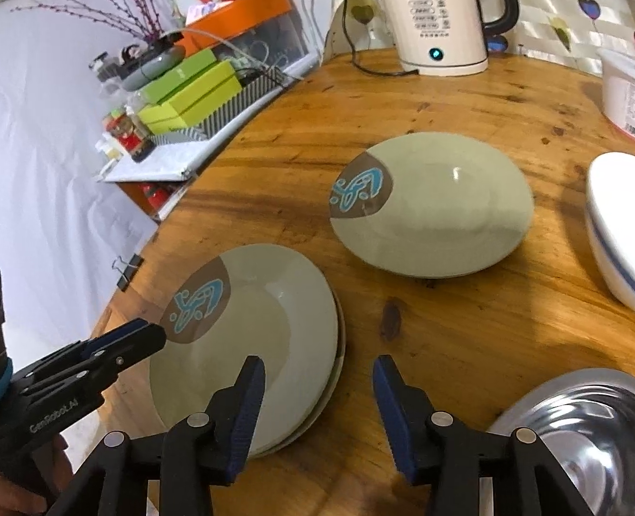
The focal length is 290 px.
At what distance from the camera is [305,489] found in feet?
0.411

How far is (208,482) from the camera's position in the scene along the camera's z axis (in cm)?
5.5

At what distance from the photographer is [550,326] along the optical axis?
127 mm

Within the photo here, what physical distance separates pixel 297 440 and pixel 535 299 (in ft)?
0.544

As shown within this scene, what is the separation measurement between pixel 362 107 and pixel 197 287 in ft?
0.944

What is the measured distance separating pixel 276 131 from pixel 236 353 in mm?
306

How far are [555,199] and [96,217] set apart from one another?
124.2cm

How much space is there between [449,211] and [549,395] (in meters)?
0.140

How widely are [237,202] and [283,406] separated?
22.4cm

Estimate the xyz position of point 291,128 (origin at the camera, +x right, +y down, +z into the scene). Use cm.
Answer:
(-3.4, -17.4, 36.2)

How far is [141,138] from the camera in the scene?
1.935 ft

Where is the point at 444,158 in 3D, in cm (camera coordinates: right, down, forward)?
(10.3, -8.3, 21.3)

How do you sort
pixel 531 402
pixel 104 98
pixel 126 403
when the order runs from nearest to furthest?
pixel 531 402, pixel 126 403, pixel 104 98

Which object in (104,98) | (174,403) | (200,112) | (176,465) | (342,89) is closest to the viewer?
(176,465)

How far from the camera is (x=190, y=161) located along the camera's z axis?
17.65 inches

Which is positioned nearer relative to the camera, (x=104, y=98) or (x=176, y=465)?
(x=176, y=465)

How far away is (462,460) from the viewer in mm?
52

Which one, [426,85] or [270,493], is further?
[426,85]

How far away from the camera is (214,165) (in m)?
0.387

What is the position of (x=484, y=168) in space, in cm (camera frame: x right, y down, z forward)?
(12.7, -7.1, 19.1)

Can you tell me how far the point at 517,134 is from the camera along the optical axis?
0.725 ft

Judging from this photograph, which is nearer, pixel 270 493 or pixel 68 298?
pixel 270 493

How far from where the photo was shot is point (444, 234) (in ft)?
0.592
